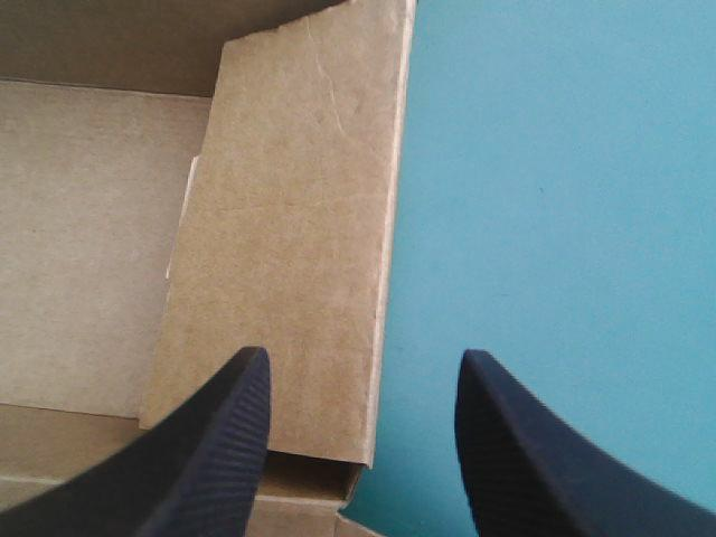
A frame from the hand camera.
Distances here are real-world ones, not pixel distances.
the spot at pixel 171,352 to the spot at pixel 437,122 straight line - 19.3 cm.
estimated 3D distance, the spot at pixel 198,24 to the spot at pixel 585,425 - 26.5 cm.
distance from camera to the spot at pixel 25,397 - 27.0 cm.
